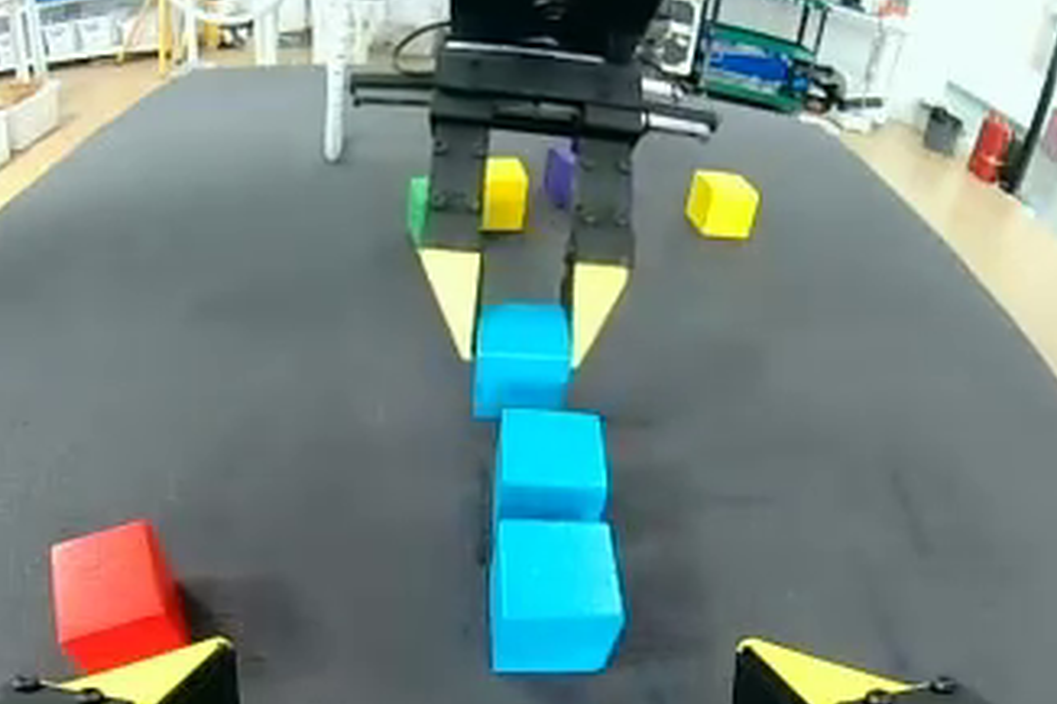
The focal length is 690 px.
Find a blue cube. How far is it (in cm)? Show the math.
Pixel: (559, 611)
Edge pixels: (491, 596), (620, 596)
Size in the image = 620 - 491 = 129 px
Physical size ≈ 3.1 cm
Distance = focal length · physical size / size in the image = 690 · 3.1 / 129 = 16.6 cm
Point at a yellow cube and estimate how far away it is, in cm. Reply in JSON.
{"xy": [724, 199], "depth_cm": 37.0}
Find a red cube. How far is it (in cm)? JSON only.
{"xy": [111, 582], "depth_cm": 14.3}
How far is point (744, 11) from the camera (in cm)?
345.1
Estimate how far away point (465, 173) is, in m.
0.229
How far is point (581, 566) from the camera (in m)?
0.166
